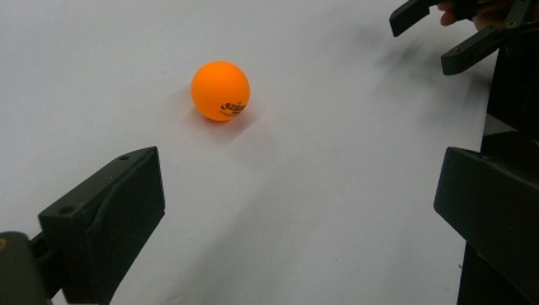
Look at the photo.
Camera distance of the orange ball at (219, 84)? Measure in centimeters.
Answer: 17.6 cm.
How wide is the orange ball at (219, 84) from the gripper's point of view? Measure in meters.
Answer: 0.039 m.
